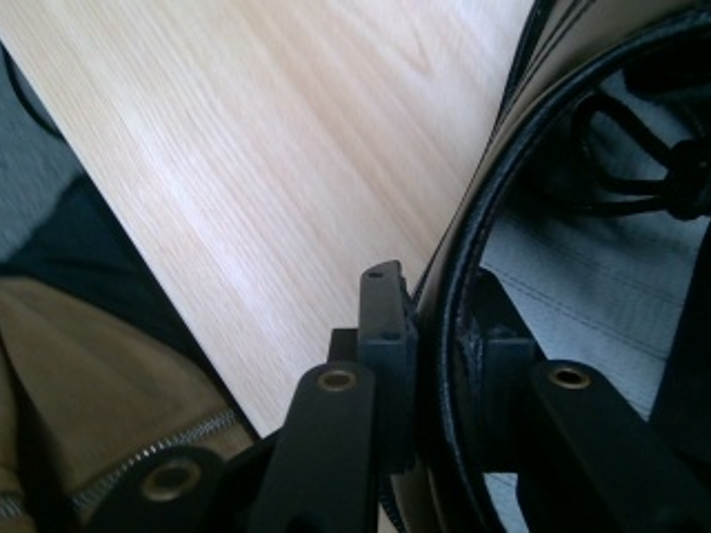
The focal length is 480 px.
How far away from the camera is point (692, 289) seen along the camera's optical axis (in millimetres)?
162

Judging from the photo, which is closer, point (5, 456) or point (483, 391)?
point (483, 391)

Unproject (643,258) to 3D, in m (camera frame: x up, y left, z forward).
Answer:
(0.003, -0.101, 0.163)

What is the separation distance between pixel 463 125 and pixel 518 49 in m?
0.033

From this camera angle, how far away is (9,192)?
87.5cm

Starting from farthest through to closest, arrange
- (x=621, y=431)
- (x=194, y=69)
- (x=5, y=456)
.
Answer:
1. (x=194, y=69)
2. (x=5, y=456)
3. (x=621, y=431)

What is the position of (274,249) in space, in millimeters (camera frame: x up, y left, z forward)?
(6, 30, 181)

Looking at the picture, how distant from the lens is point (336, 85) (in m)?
0.181

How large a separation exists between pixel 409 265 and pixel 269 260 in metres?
0.052

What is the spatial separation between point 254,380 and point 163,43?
13.6 centimetres

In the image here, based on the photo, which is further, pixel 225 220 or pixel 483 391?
pixel 225 220

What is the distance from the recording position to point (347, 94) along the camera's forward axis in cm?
18.0

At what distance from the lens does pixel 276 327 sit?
0.585ft

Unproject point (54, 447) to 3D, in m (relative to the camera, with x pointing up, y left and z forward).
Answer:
(-0.064, 0.105, 0.176)

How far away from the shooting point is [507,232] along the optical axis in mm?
170

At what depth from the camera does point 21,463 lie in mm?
167

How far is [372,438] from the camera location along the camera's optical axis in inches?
2.43

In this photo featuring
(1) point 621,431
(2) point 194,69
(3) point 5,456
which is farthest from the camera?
(2) point 194,69

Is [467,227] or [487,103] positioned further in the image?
[487,103]

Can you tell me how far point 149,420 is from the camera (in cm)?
19.6

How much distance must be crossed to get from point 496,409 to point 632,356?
114 mm

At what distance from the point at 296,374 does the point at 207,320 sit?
3.9 centimetres

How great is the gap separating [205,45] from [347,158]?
73 mm
